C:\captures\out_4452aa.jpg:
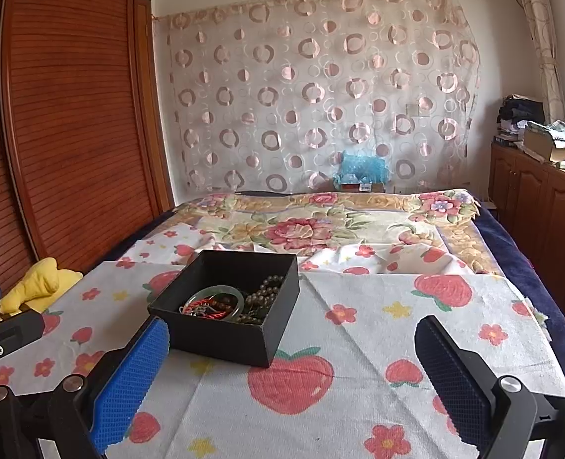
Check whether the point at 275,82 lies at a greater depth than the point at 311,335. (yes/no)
Yes

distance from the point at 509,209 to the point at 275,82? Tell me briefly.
Somewhere around 1.81 m.

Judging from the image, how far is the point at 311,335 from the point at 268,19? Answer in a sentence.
It's about 2.18 m.

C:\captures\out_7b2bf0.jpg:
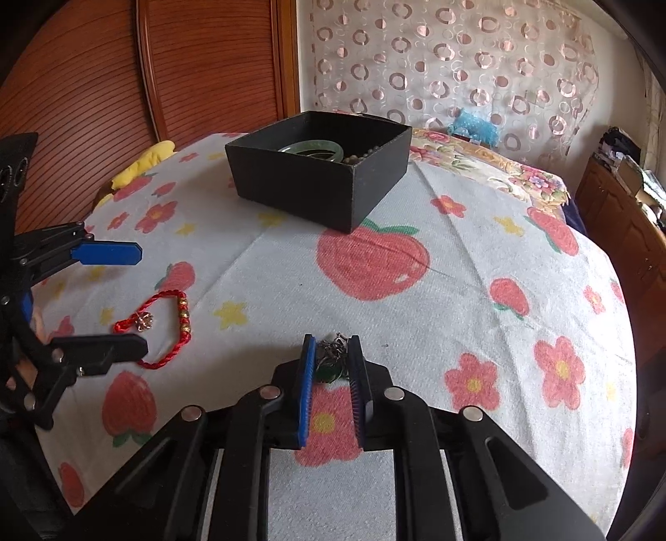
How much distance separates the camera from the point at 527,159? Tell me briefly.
Close to 1.35 m.

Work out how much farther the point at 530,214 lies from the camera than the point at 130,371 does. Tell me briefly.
Something like 0.10 m.

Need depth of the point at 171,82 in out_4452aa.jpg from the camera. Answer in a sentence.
It's about 2.09 m away.

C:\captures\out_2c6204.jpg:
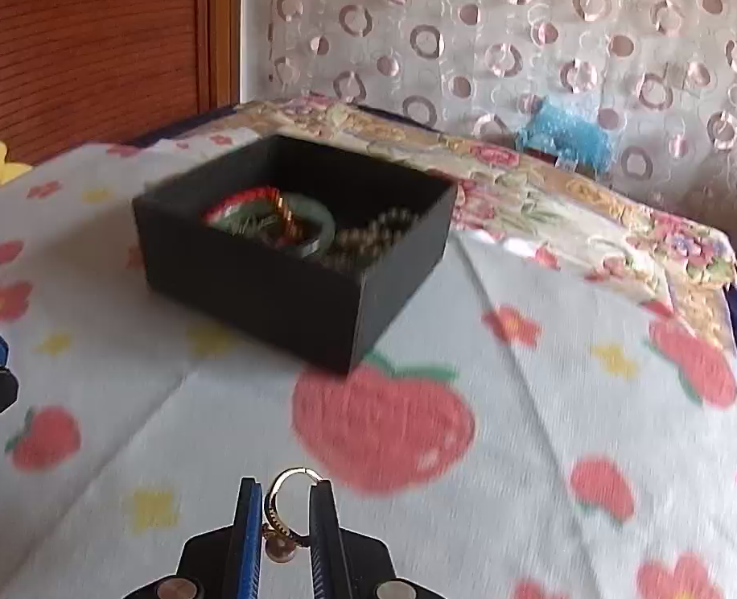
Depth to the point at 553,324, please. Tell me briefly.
About 0.28 m from the camera.

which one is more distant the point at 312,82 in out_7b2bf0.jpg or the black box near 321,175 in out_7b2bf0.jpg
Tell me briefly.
Probably the point at 312,82 in out_7b2bf0.jpg.

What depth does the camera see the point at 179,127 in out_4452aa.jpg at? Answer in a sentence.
The point at 179,127 in out_4452aa.jpg sits about 2.24 m away.

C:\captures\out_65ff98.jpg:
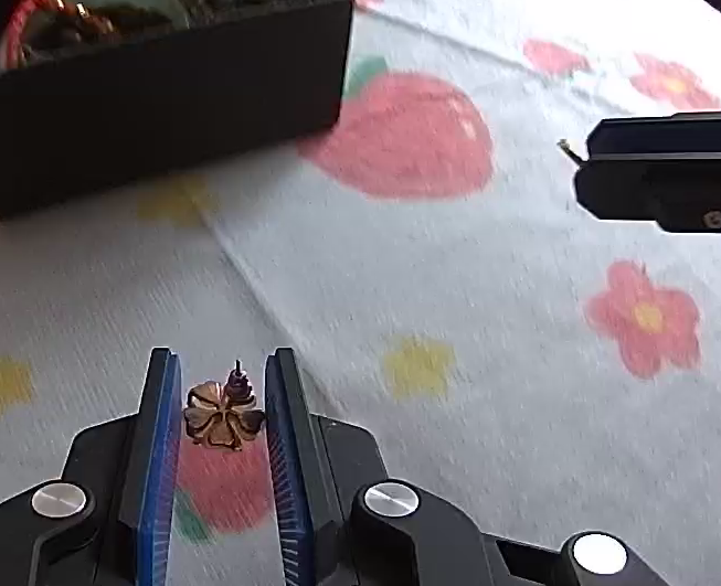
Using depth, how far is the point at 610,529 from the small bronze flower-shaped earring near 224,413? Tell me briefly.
~0.11 m

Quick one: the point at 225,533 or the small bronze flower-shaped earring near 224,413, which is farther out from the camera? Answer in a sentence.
The point at 225,533 is the farther one.

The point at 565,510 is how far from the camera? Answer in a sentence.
The point at 565,510 sits about 0.17 m away.

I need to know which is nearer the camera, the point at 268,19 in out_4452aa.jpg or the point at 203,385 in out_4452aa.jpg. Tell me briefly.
The point at 203,385 in out_4452aa.jpg.

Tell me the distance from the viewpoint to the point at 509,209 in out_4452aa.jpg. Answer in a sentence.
It's about 1.60 m away.

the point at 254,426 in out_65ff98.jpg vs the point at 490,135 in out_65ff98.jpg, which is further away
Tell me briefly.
The point at 490,135 in out_65ff98.jpg, I'd say.

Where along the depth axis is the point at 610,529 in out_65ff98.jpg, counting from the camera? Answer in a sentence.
The point at 610,529 in out_65ff98.jpg sits about 0.17 m away.

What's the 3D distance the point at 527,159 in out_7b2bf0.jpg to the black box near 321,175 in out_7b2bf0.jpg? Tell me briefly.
Best guess: 2.07 m.

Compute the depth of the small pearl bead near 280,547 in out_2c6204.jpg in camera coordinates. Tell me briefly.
Roughly 0.11 m from the viewpoint.

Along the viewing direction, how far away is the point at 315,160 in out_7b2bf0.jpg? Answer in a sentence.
It's about 0.16 m away.

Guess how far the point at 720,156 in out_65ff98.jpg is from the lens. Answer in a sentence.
It's about 0.15 m away.

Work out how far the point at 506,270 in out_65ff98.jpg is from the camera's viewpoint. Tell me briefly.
0.22 m or so.

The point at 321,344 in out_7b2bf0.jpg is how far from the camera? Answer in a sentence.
It's about 0.13 m away.

